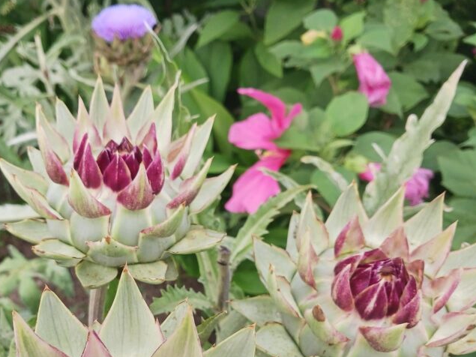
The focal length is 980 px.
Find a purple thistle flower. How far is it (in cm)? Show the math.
Pixel: (123, 22)
Opposite edges: (91, 25), (156, 18)
Span in pixels = √((156 − 91)² + (25 − 18)²) = 65 px
Actual span ≈ 5.8 cm
Distance = focal length × actual span / span in pixels = 980 × 5.8 / 65 = 87.4 cm
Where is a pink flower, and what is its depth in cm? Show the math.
Pixel: (263, 147)
Opposite edges: (247, 211), (272, 95)
Span in pixels = √((272 − 247)² + (211 − 95)²) = 119 px
Actual span ≈ 8.4 cm
Distance = focal length × actual span / span in pixels = 980 × 8.4 / 119 = 69.2 cm
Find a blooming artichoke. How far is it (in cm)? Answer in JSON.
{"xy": [375, 311], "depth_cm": 47.1}
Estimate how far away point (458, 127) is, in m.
0.836
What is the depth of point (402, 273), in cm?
46.8
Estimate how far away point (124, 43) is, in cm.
86.5
